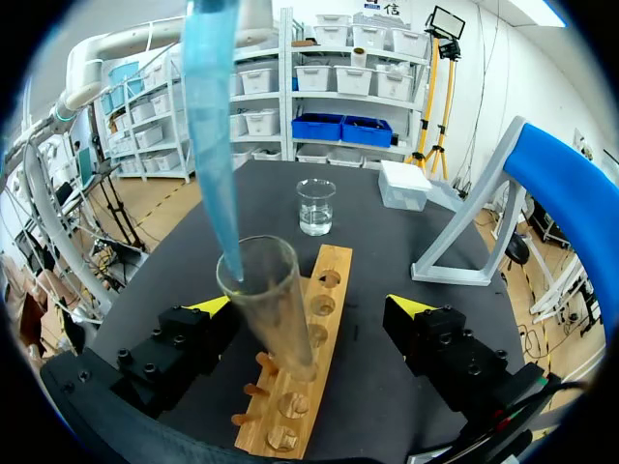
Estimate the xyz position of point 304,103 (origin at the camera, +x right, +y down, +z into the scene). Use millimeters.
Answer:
(-103, -1330, 1951)

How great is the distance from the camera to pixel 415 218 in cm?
40.7

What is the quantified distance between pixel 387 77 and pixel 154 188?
9.914 feet

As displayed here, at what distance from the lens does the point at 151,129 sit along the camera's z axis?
6.569 ft

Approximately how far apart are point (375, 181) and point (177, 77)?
2.605 metres

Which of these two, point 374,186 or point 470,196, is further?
point 374,186

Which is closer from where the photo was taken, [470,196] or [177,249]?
[470,196]

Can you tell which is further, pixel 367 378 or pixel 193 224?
pixel 193 224

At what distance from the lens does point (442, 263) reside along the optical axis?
0.307 metres

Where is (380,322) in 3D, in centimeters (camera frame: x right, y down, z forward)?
(8.7, 12.5, 23.3)

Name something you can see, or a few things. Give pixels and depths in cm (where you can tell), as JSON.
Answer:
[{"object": "beaker", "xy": [316, 205]}, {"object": "wooden rack", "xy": [314, 388], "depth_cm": 11.1}, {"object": "glass test tube", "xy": [276, 309]}, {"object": "white box", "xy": [405, 185], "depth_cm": 39.7}]

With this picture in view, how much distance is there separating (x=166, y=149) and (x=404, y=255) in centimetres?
339.1

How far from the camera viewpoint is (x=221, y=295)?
26.0cm

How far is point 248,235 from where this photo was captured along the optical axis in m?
0.364

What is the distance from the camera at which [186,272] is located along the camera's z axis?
0.286 metres

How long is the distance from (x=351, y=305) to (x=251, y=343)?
0.138m

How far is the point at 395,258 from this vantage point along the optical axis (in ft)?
1.052

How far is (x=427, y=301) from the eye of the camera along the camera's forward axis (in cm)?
25.2
